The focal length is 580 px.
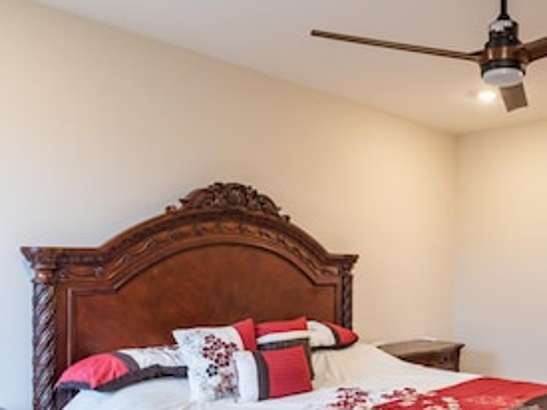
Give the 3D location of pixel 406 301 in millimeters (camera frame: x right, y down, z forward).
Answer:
(1129, 818, 4778)

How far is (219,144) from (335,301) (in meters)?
1.34

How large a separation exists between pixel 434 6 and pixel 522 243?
8.52 feet

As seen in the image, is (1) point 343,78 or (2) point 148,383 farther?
(1) point 343,78

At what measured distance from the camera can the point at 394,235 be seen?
15.6 ft

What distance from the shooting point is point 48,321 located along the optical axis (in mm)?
3024

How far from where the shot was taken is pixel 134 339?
325 centimetres

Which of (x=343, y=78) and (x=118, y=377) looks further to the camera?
(x=343, y=78)

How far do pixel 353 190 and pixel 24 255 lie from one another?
7.53 ft

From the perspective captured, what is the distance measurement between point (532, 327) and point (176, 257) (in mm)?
2971

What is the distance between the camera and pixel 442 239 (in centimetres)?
512

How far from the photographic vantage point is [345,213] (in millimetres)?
4433

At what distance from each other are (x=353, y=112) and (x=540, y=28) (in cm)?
181

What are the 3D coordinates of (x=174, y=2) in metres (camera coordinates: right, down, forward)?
(-0.44, -0.95, 3.13)

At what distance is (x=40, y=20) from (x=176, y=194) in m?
1.04

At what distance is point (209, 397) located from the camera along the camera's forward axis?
2.75m

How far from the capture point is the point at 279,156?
4108 mm

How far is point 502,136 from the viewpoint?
493 cm

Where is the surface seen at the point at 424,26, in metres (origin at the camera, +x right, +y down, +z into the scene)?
(0.80, -0.93, 3.07)

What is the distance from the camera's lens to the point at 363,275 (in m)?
4.50

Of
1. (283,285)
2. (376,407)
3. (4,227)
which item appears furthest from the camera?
(283,285)

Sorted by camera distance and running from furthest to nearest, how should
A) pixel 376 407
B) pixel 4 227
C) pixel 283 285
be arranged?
1. pixel 283 285
2. pixel 4 227
3. pixel 376 407

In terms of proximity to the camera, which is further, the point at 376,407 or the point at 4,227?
the point at 4,227
